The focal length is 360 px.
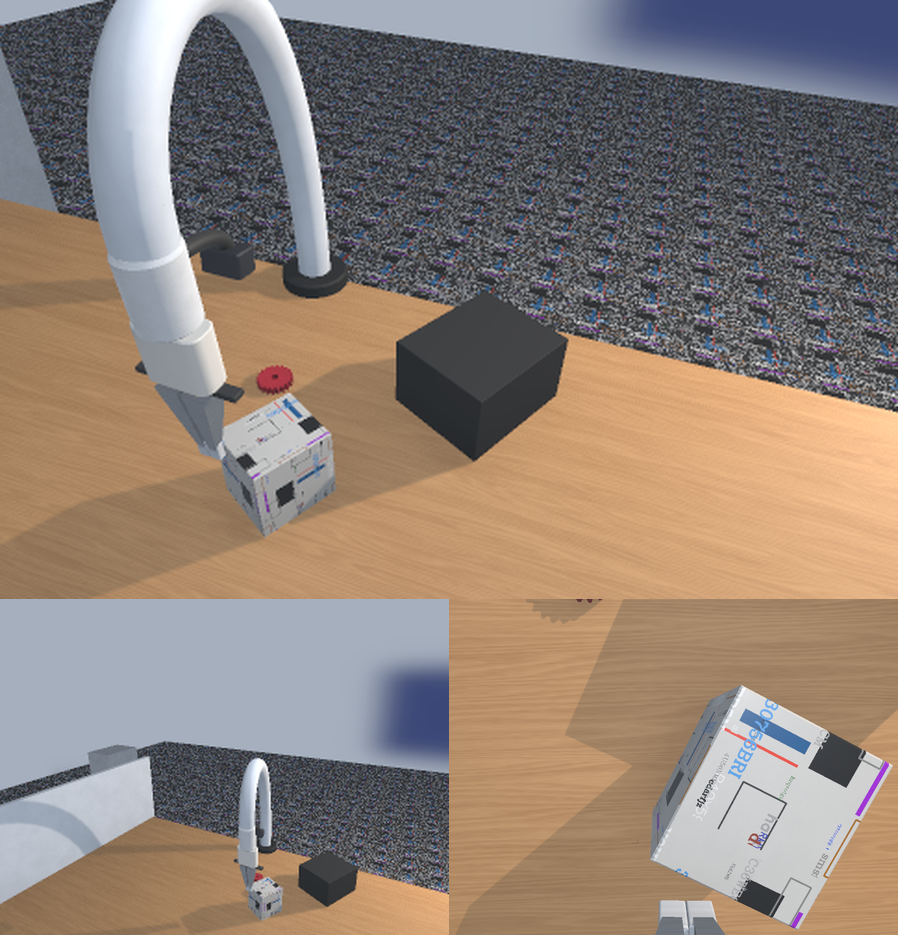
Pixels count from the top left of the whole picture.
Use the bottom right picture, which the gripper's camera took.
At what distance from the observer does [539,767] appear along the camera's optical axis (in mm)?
215

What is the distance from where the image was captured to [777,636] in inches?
8.36

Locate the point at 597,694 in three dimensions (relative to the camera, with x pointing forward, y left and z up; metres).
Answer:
(0.211, 0.046, 0.043)

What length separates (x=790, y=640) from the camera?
0.213 m

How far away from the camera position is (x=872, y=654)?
0.710ft

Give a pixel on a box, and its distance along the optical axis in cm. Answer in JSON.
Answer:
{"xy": [762, 805], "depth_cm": 14.0}

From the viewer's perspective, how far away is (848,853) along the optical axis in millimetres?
231

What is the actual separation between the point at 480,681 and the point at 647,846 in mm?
141

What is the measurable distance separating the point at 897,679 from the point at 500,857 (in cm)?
26.8

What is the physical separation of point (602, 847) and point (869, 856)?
6.72 inches

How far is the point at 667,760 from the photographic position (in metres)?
0.218

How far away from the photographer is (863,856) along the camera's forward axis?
231mm

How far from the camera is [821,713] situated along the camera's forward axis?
0.719 feet

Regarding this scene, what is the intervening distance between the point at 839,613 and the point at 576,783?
18.8 cm

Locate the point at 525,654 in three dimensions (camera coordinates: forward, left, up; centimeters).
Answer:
(20.7, 8.7, 6.6)
